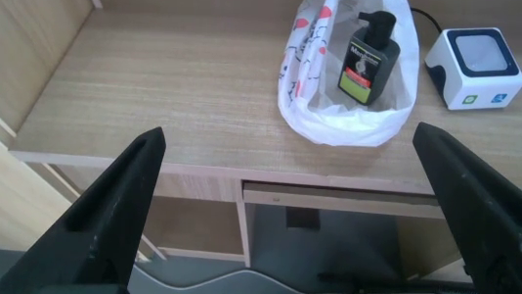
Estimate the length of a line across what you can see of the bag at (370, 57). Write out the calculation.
Actual size ≈ 17.5 cm
Edges: (284, 57), (418, 57)
Size in the image = 418 - 284 = 134 px
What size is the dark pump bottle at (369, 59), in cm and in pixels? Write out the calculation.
Actual size ≈ 12.5 cm
Edges: (356, 99), (386, 11)
Size in the image = √((386 - 356)² + (99 - 11)²) = 93 px
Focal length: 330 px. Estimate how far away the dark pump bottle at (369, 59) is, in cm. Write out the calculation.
Distance from the camera = focal length · actual size / size in the image = 330 · 12.5 / 93 = 44.4 cm
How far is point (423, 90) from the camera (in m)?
0.500
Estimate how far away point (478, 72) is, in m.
0.444
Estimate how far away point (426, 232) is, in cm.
88.0
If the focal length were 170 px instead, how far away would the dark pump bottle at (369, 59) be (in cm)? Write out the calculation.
Distance from the camera = focal length · actual size / size in the image = 170 · 12.5 / 93 = 22.8 cm
